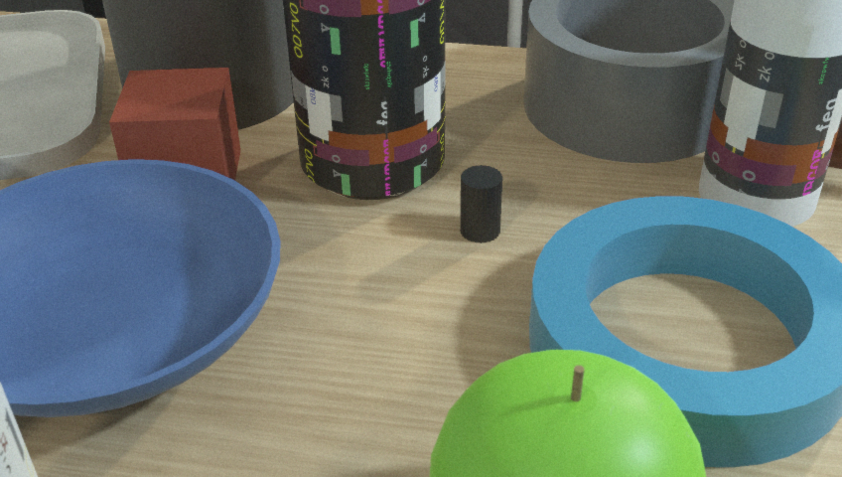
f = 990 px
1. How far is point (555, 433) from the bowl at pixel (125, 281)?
approx. 20.5 cm
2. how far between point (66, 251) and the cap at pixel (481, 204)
approx. 16.3 cm
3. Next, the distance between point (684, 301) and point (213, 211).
approx. 18.3 cm
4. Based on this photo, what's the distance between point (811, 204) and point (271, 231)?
approx. 21.8 cm
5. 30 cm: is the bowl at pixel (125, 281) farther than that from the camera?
yep
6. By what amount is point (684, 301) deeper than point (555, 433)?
approx. 13.4 cm
